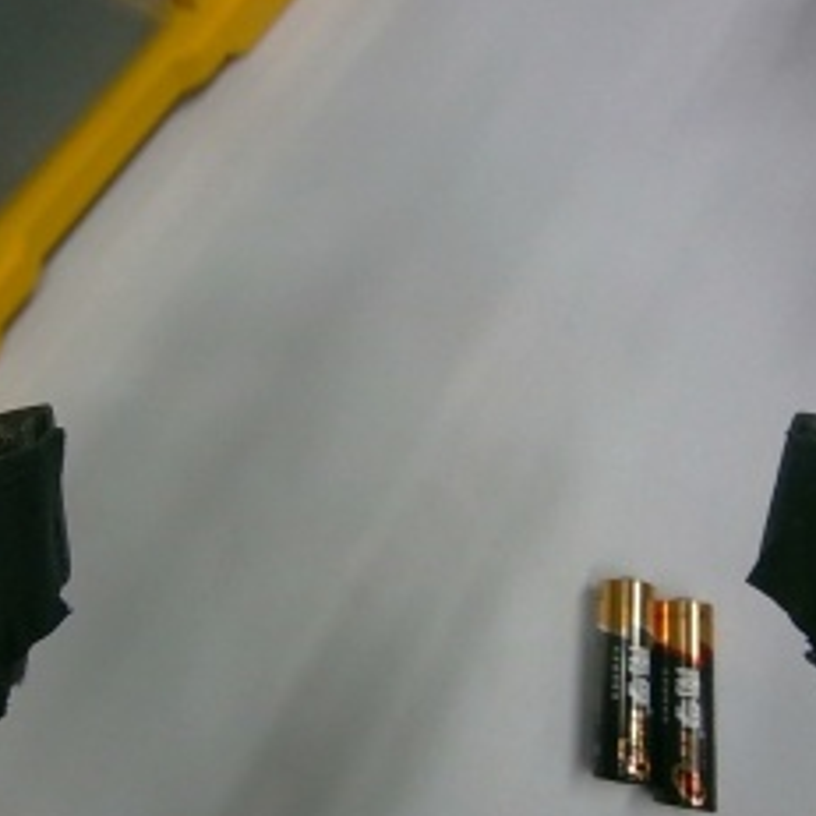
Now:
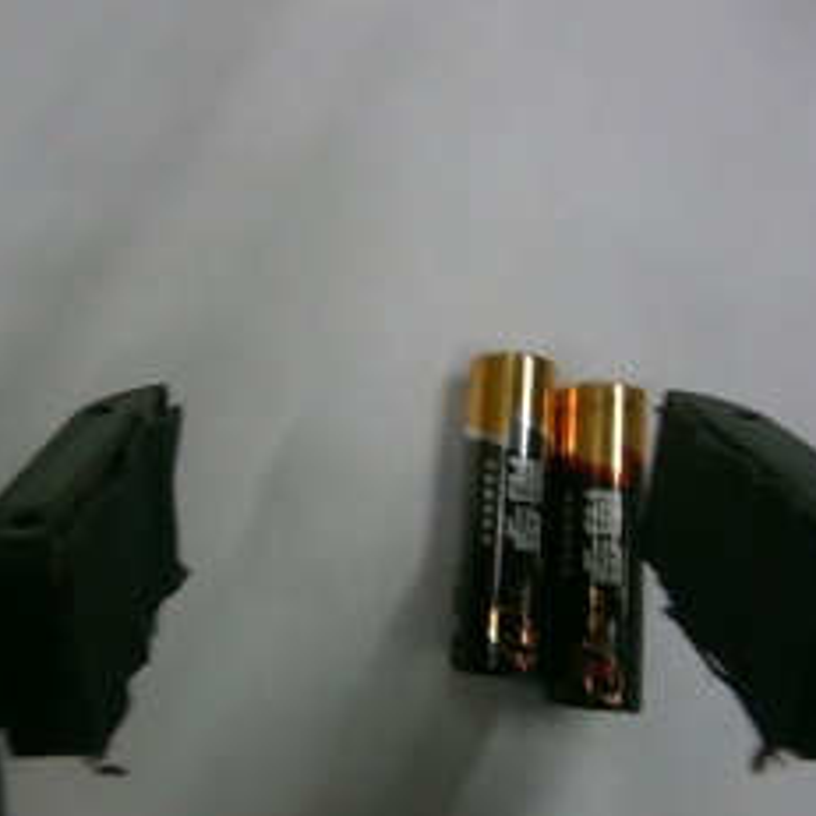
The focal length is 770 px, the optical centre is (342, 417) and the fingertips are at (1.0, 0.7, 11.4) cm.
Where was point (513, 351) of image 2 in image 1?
[628, 577]
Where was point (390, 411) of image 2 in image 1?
[548, 609]
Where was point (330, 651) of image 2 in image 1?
[513, 762]
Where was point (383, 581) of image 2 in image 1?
[546, 719]
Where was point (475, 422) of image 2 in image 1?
[604, 621]
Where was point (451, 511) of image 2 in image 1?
[591, 677]
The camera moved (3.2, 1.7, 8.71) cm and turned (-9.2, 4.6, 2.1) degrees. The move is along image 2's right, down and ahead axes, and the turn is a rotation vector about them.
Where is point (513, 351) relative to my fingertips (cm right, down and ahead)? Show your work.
Same point in image 1: (628, 577)
Lens distortion: small
Corrected for the turn = (628, 577) rotated by (9.2, -4.6, -2.1) degrees = (558, 440)
Shift in y = 440 - 351 = 89 px
Pixels from centre = 440 - 417 = 23 px
Depth = (focal length * move down - pixels from centre * move ahead) / shift = (770 * 1.7 - 23 * 8.71) / 89 = (1309 - 200.33) / 89 = 1108.67 / 89 = 12.5 cm
Right of the camera = (x - centre x) * depth / focal length = (513 - 342) * 12.5 / 770 = 2.8 cm
Down from the camera = (y - centre y) * depth / focal length = (351 - 417) * 12.5 / 770 = -1.1 cm
Offset = (right, down, depth) - fingertips = (2.8, -1.1, 12.5) - (1.0, 0.7, 11.4) = (1.8, -1.8, 1.1) cm
Between the fingers? no
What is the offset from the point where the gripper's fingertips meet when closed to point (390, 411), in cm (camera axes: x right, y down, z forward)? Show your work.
Same point in image 1: (548, 609)
Lens distortion: small
Corrected for the turn = (548, 609) rotated by (9.2, -4.6, -2.1) degrees = (483, 473)
Shift in x = 483 - 390 = 93 px
Pixels from centre = 483 - 342 = 141 px
Depth = (focal length * move right - pixels from centre * move ahead) / shift = (770 * 3.2 - 141 * 8.71) / 93 = (2464 - 1228.11) / 93 = 1235.89 / 93 = 13.3 cm
Right of the camera = (x - centre x) * depth / focal length = (390 - 342) * 13.3 / 770 = 0.8 cm
Down from the camera = (y - centre y) * depth / focal length = (411 - 417) * 13.3 / 770 = -0.1 cm
Offset = (right, down, depth) - fingertips = (0.8, -0.1, 13.3) - (1.0, 0.7, 11.4) = (-0.2, -0.8, 1.9) cm
Between the fingers? no
